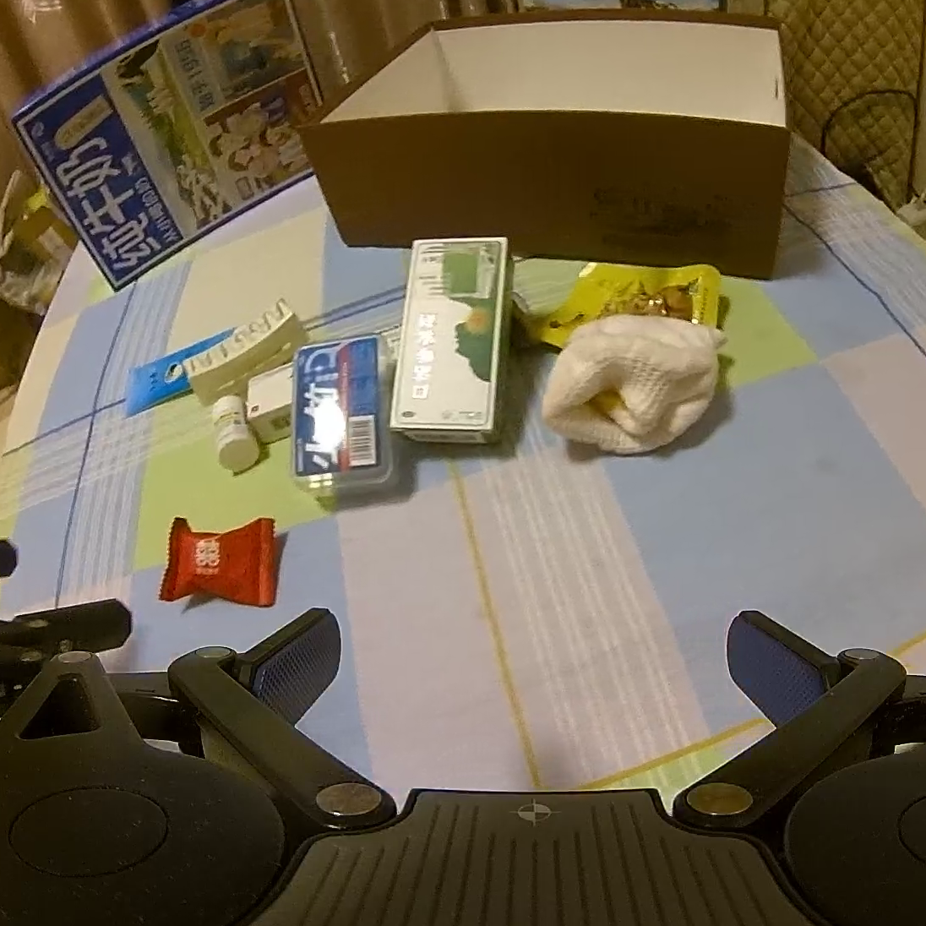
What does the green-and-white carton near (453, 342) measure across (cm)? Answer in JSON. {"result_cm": 5.8}
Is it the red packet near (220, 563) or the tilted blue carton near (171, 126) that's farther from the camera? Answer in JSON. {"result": "tilted blue carton"}
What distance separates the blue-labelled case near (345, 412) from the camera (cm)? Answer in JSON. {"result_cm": 32.8}
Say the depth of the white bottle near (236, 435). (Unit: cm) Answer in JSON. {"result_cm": 35.8}
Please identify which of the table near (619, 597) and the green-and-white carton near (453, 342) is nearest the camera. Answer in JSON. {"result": "table"}
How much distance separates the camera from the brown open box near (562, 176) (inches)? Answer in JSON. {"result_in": 15.0}
